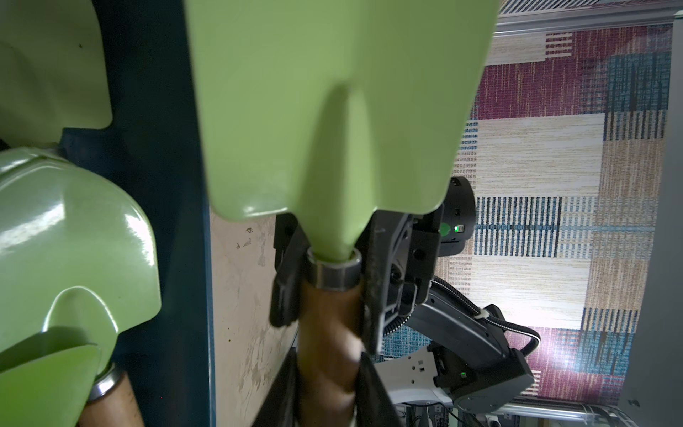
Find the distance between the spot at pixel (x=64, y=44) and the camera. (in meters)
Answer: 0.125
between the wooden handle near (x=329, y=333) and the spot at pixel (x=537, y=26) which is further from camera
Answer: spot at pixel (x=537, y=26)
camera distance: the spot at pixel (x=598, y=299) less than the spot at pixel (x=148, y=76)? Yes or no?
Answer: No.
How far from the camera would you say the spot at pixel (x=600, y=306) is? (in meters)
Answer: 0.633
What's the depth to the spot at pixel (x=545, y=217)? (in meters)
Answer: 0.634
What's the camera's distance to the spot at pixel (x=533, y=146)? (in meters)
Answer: 0.623
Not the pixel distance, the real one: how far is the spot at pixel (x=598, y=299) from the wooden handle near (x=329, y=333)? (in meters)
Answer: 0.925
